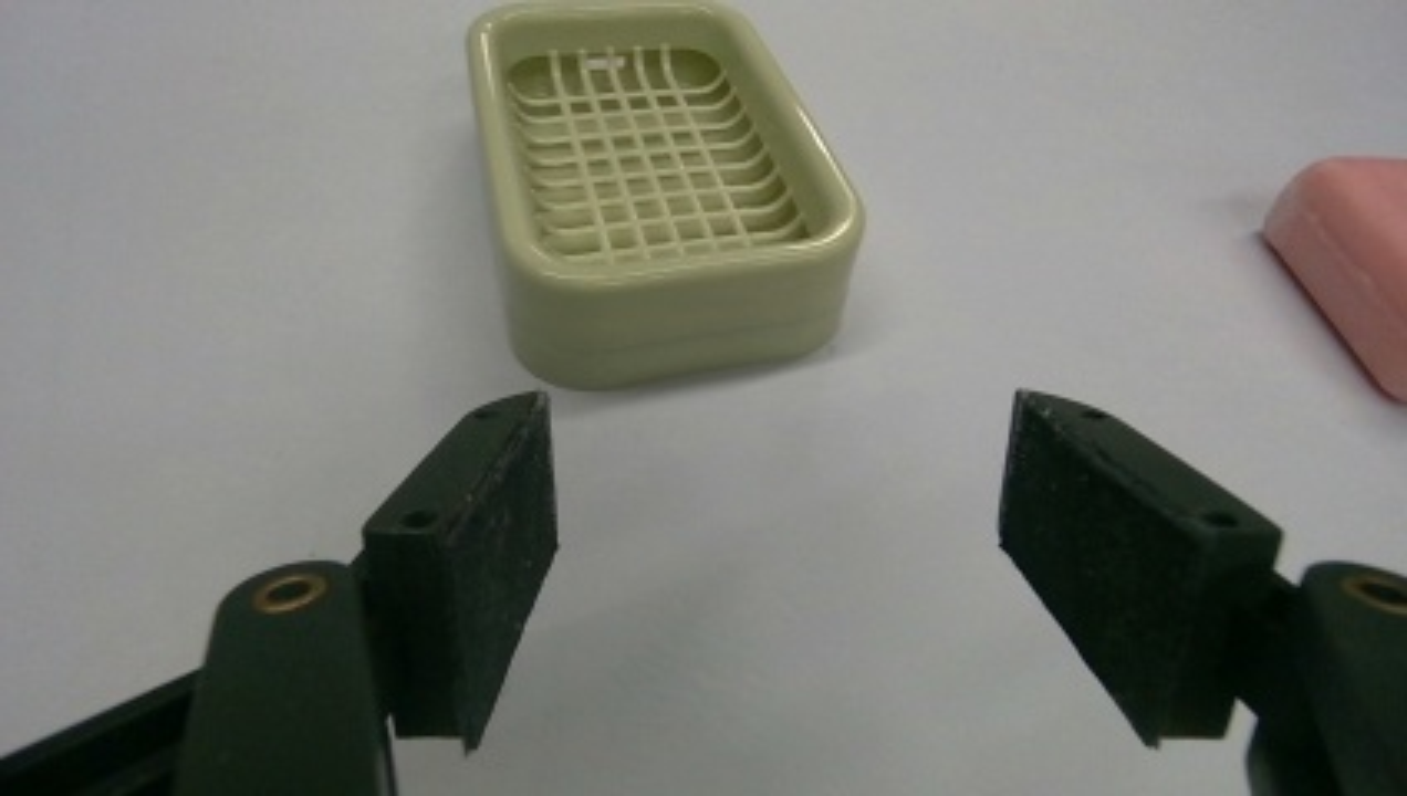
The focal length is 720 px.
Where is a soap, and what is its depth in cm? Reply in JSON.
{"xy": [1352, 263], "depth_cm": 19.7}
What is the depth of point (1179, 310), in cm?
20.7
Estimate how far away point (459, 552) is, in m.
0.069
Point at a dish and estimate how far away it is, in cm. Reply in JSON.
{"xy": [665, 177], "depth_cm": 19.7}
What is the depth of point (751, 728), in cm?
13.1
